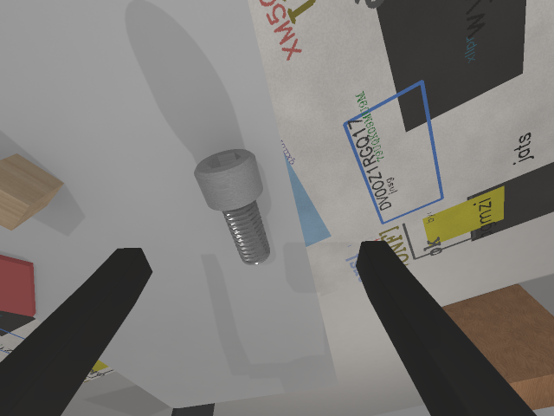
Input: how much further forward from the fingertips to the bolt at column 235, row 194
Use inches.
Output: That'd be 1.0 inches.
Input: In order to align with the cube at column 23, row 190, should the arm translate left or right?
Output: I'd say left.
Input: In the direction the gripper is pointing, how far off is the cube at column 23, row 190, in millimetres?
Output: Something like 36 millimetres.
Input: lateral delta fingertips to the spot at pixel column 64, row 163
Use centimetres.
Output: Approximately 10.6 centimetres left.
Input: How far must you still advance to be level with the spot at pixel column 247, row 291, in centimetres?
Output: 5.7 centimetres forward.
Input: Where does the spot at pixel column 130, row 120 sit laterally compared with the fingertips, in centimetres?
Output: Should be 6.3 centimetres left.
